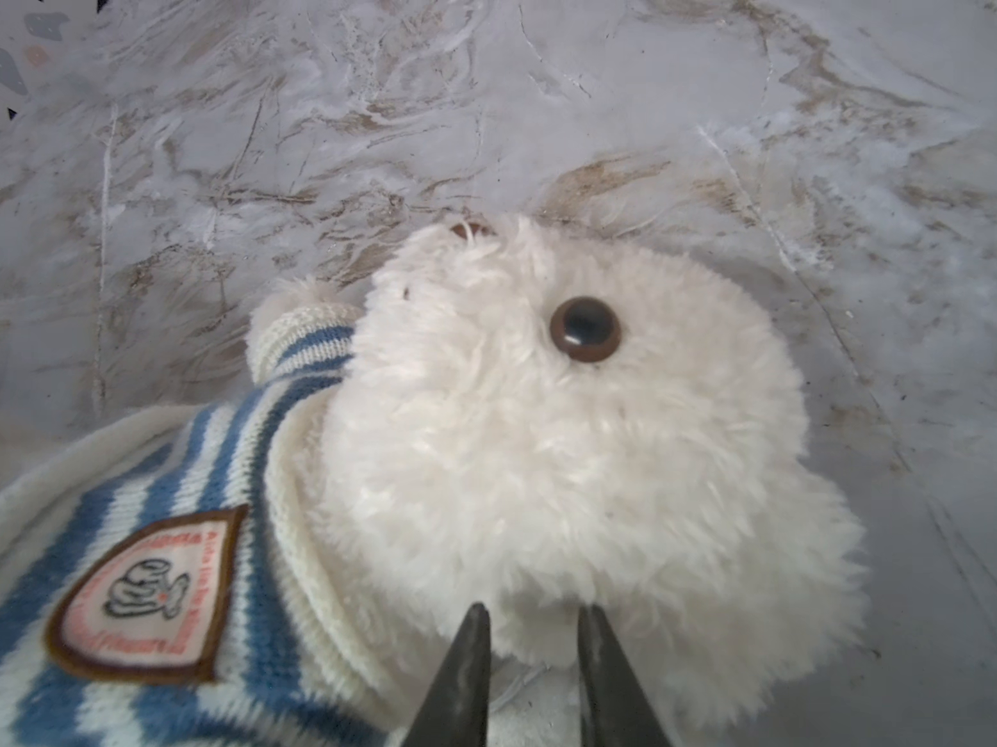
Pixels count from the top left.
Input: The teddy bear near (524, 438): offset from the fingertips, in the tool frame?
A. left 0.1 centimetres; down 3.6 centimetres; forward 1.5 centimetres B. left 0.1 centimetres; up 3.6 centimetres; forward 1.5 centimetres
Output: B. left 0.1 centimetres; up 3.6 centimetres; forward 1.5 centimetres
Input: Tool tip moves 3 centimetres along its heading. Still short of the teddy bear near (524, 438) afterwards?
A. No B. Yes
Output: A. No
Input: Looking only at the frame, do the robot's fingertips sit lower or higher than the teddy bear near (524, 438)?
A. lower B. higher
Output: A. lower
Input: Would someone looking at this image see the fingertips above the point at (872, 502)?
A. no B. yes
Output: A. no
